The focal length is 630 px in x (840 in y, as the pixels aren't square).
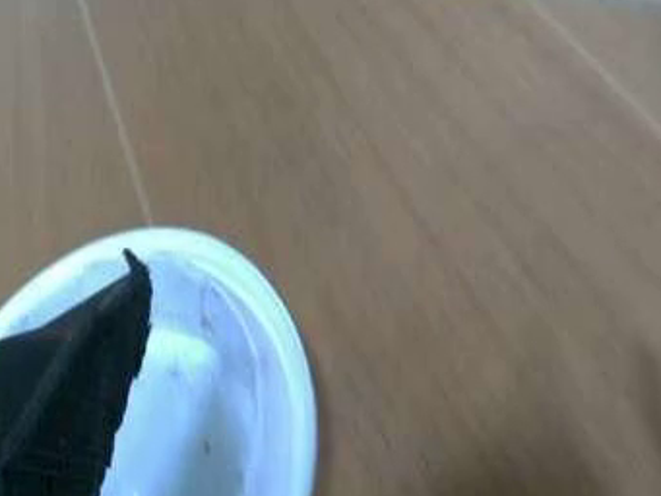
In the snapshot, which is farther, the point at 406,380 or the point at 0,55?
the point at 0,55

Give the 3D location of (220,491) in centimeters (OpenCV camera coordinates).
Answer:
(-2.7, 4.4, 15.1)

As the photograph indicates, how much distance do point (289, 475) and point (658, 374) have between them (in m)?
0.10

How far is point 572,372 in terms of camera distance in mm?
160

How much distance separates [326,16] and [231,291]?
110 mm

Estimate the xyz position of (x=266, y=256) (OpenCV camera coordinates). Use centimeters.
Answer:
(-1.9, 0.2, 19.6)

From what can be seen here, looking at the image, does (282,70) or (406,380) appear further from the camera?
(282,70)

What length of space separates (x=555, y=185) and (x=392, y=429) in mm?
79

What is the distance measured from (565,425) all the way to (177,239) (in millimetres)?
115

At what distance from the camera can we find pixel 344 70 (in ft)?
0.76

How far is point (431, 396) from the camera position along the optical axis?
16.3 centimetres

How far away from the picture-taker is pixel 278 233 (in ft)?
0.66

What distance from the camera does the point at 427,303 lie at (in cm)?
17.8

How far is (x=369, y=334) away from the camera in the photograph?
0.18m

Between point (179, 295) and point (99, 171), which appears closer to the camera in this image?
point (179, 295)

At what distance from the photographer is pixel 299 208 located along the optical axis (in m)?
0.20

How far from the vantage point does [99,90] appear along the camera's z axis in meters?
0.25
